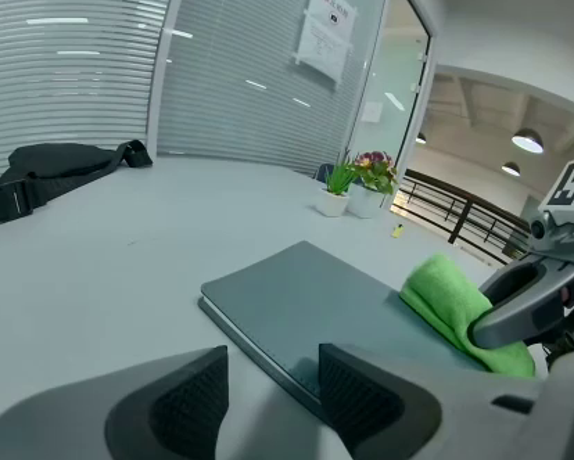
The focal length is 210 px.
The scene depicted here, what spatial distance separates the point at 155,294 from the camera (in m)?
0.131

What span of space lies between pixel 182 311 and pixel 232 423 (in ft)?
0.261

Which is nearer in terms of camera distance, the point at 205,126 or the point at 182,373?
the point at 182,373

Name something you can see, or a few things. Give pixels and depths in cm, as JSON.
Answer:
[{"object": "flat grey notebook", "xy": [307, 297], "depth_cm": 15.5}]

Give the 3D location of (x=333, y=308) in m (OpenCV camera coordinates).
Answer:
(0.036, 0.059, 0.151)

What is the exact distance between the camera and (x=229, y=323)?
0.116m

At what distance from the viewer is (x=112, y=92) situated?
1.501ft

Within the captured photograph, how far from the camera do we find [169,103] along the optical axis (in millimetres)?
600

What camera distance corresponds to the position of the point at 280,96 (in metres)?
0.854

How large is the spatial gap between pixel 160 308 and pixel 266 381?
0.282ft

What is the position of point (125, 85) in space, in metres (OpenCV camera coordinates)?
(-0.486, -0.464, 0.473)

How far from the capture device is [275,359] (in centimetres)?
10.1

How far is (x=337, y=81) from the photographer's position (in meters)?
0.984

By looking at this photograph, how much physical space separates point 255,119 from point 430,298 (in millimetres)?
901

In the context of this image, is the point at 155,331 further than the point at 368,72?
No

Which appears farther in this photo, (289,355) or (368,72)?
(368,72)

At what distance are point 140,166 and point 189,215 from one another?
0.348m

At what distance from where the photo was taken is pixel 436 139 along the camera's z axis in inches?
163.26
